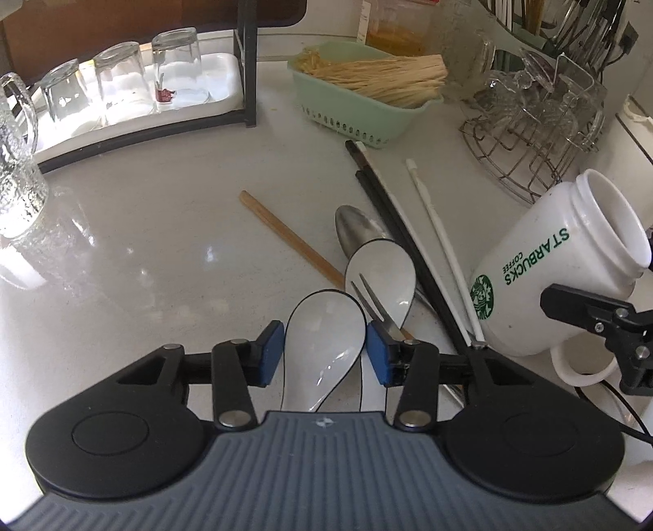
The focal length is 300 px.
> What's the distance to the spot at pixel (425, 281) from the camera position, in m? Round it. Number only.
0.21
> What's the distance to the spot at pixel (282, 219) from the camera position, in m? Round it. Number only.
0.22
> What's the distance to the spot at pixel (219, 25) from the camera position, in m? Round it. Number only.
0.24
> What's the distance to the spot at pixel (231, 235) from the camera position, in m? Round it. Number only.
0.21
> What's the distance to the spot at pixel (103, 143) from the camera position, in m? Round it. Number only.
0.23
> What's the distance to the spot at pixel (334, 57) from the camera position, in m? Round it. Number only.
0.29
